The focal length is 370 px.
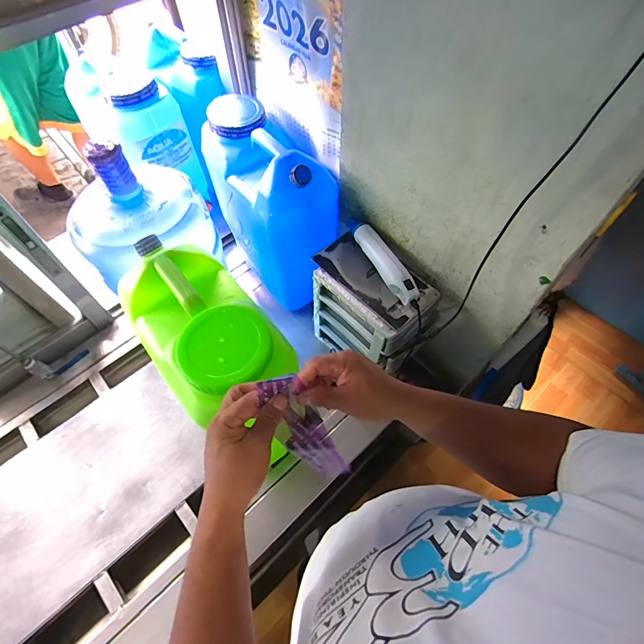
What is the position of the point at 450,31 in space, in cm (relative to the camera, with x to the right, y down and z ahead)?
(15.3, -34.6, 44.4)

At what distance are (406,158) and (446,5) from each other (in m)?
0.205

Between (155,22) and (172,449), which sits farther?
(155,22)

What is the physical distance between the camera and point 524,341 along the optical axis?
2.435 feet

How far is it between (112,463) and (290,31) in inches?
38.41

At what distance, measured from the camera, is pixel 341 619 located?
302 millimetres

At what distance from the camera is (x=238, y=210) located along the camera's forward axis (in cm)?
84.2

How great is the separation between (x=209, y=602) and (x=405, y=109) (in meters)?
0.644

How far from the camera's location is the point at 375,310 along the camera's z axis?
715 millimetres

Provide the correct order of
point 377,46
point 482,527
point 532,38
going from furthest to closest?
point 377,46
point 532,38
point 482,527

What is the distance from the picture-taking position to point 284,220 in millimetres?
754

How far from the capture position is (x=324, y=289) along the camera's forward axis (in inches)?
31.00

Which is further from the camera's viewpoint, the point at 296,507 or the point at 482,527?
the point at 296,507

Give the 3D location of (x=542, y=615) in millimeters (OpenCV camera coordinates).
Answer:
(128, 170, 216)

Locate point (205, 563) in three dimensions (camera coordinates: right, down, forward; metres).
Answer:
(-0.103, 0.214, 0.332)

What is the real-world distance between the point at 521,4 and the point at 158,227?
606 millimetres

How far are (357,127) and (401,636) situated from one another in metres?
0.678

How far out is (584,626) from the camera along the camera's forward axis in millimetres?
200

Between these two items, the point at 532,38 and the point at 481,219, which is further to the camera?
the point at 481,219

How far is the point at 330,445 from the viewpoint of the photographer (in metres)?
0.447

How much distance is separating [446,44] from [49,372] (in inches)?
40.90

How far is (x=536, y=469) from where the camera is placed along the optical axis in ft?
1.255

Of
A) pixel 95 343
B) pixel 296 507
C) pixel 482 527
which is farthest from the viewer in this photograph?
pixel 95 343
